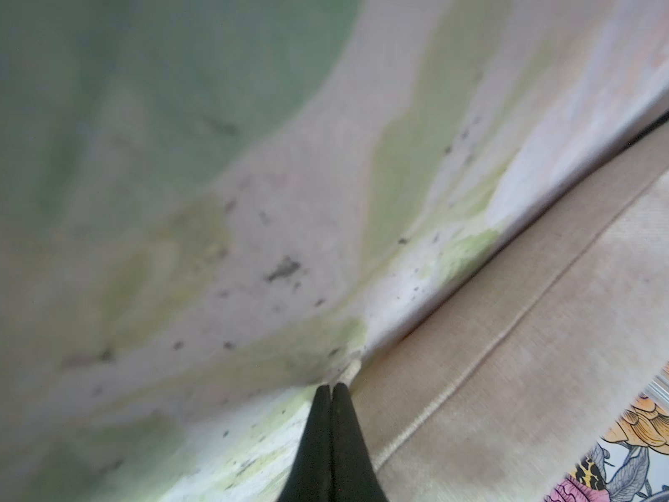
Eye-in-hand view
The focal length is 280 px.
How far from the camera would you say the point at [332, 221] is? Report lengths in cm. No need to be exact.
It's 4cm away.
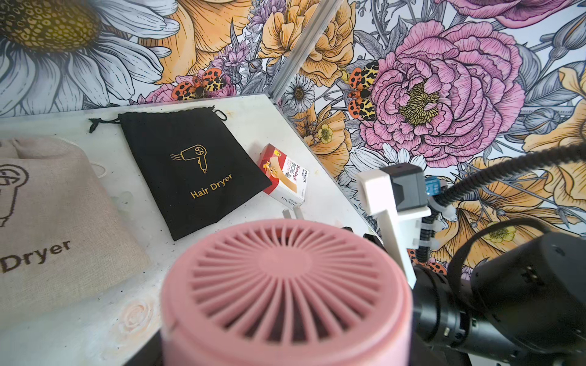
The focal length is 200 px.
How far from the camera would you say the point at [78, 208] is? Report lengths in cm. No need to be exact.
It's 25cm away.
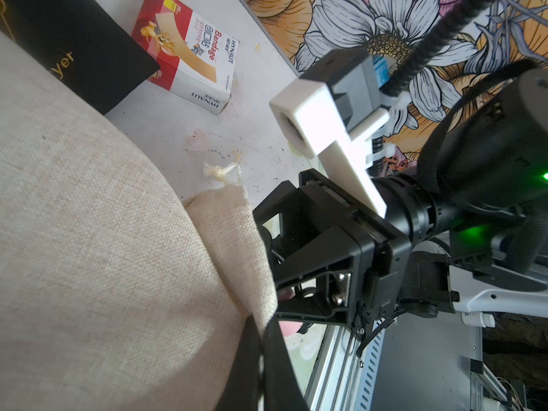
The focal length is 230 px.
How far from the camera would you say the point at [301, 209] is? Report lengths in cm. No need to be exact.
It's 18cm away.
